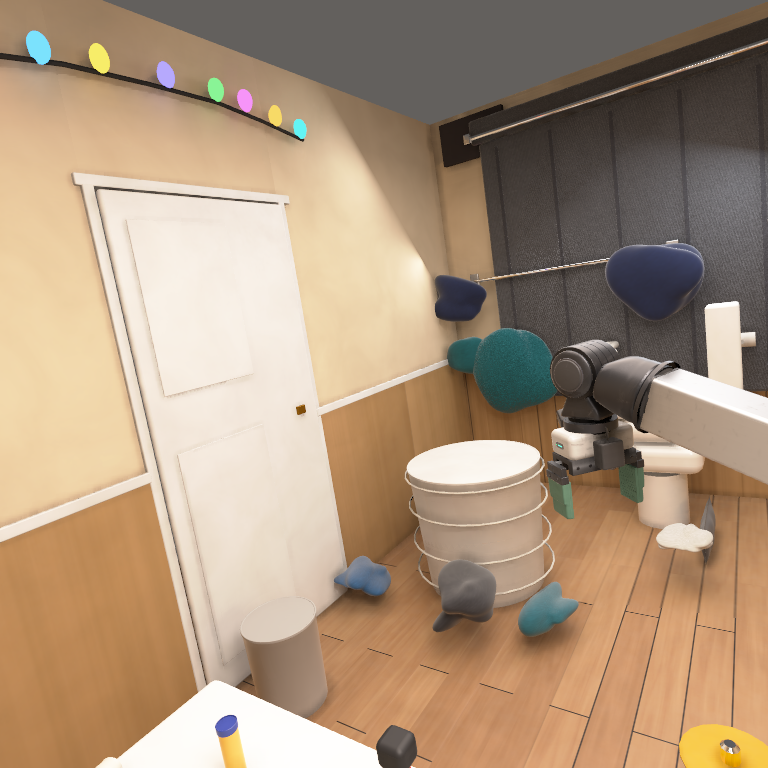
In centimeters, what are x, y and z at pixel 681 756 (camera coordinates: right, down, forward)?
(87.2, 109.2, 155.0)

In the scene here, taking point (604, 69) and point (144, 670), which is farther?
point (604, 69)

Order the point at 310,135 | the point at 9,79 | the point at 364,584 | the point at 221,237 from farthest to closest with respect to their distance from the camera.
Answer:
the point at 310,135, the point at 364,584, the point at 221,237, the point at 9,79

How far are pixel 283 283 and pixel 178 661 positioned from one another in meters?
1.59

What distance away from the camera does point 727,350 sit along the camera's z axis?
255.7 centimetres

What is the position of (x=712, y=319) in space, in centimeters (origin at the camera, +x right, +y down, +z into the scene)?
(159.4, -31.3, 256.4)

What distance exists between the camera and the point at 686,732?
1.62 metres

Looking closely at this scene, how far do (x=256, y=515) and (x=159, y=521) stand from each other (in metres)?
0.43

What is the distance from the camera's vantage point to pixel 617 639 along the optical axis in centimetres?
208.3

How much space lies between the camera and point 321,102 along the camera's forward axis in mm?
2757

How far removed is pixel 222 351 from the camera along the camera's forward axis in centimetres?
213.2

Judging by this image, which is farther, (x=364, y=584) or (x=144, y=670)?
(x=364, y=584)

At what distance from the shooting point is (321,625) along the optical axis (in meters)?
2.48

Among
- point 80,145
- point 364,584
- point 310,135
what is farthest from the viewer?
point 310,135

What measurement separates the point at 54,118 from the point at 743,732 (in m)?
2.86

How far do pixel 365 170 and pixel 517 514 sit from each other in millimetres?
2070

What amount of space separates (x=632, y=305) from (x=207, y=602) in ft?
8.61

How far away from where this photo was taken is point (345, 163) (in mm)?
2905

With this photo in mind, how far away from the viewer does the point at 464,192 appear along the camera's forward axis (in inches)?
144.39

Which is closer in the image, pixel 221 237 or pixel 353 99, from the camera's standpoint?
pixel 221 237

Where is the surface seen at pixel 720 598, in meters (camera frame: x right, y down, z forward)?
(1.422, 0.906, 2.234)

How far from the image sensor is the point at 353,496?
2837 millimetres

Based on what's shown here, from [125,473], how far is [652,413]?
68.39 inches
